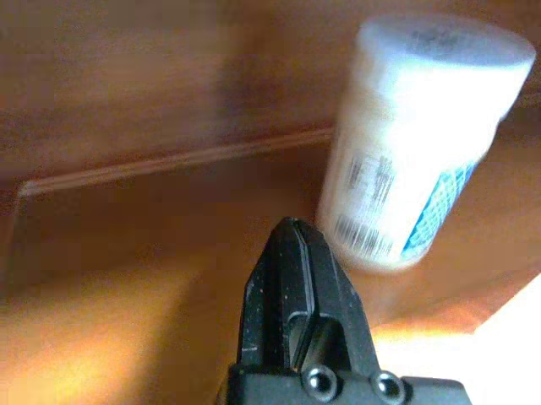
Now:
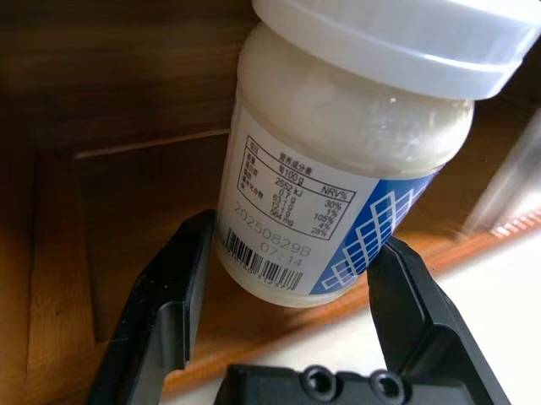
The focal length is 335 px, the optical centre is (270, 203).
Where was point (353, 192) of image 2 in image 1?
moved
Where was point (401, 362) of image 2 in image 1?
on the gripper
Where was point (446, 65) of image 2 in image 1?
moved
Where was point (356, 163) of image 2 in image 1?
moved
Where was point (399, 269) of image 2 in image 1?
on the gripper
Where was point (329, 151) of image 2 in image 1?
moved
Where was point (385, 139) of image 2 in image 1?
moved
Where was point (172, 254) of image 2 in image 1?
on the gripper
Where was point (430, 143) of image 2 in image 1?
moved
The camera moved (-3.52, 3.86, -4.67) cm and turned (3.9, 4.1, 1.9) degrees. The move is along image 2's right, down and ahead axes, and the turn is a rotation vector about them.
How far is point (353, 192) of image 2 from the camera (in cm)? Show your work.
Same point in image 1: it moved, so can't triangulate
Depth by eye: about 6.9 cm
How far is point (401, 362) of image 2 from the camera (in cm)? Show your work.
Same point in image 1: it moves with the camera, so can't triangulate
Depth by eye: about 8.2 cm
